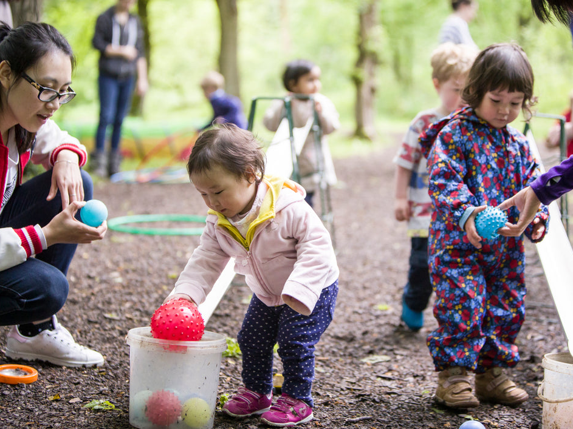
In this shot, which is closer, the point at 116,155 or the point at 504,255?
the point at 504,255

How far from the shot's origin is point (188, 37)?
24.2 metres

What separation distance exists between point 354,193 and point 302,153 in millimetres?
4149

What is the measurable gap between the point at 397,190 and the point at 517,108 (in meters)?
0.97

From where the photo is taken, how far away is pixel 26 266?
99.4 inches

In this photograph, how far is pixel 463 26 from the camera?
22.0ft

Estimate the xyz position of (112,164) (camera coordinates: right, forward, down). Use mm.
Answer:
(-2452, 9099, -709)

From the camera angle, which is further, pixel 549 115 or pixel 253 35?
pixel 253 35

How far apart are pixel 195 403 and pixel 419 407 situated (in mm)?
1041

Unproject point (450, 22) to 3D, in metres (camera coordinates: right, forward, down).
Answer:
(1.71, 6.73, -2.00)

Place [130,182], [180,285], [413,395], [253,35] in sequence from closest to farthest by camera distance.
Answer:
[180,285] → [413,395] → [130,182] → [253,35]

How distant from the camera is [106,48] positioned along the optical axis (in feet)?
27.5

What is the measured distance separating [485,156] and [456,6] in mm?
4792

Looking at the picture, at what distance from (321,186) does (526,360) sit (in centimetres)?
196

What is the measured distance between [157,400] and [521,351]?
2134mm

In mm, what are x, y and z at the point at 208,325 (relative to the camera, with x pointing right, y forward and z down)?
(-440, 3631, 624)

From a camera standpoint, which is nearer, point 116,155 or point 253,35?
point 116,155

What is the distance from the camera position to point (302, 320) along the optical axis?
241 cm

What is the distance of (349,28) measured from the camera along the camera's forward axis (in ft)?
77.8

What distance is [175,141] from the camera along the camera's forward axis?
428 inches

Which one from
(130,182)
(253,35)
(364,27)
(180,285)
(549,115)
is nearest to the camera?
(180,285)

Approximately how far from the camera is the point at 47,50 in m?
2.49

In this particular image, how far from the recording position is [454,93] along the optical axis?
354cm
